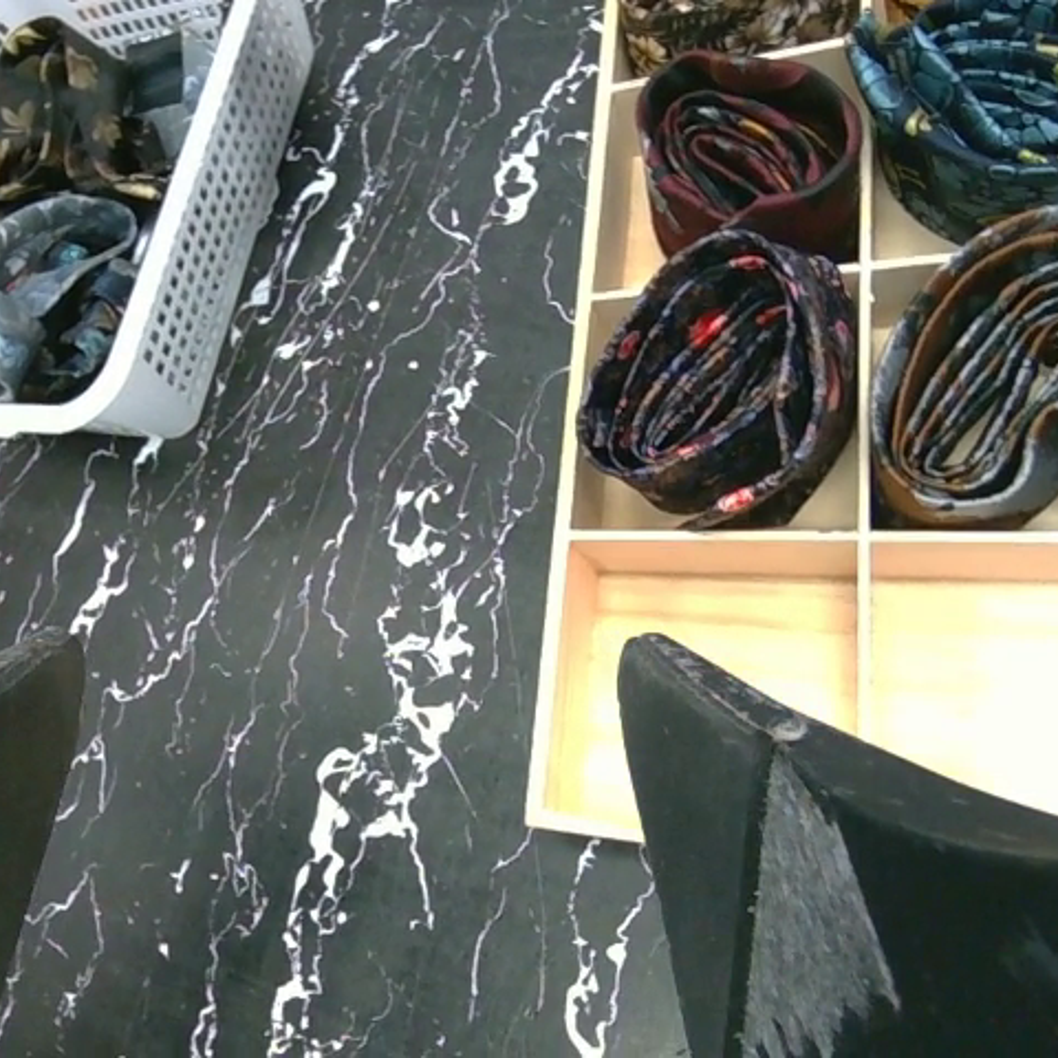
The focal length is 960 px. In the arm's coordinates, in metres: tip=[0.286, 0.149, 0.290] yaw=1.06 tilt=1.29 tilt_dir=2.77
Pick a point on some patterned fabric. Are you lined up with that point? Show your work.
Patterned fabric: at (1021, 89)
Going straight down, the gripper lands at: (679, 814)
Error right in the image: about 0.168 m
Error up in the image: about 0.243 m
Image right, in the arm's axes = (cos(yaw), sin(yaw)) = (cos(1.06), sin(1.06)) = (0.489, 0.872)
Image up, in the arm's axes = (-sin(yaw), cos(yaw)) = (-0.872, 0.489)
Move = error right * image right + error up * image up = 0.168 * (0.489, 0.872) + 0.243 * (-0.872, 0.489) = (-0.130, 0.265) m
Target = tip + move = (0.286, 0.149) + (-0.130, 0.265) = (0.156, 0.414) m
Length of the move = sqrt((-0.130)^2 + 0.265^2) = 0.295 m
Lined up (within 0.02 m)? 0.295 >= 0.02, so no
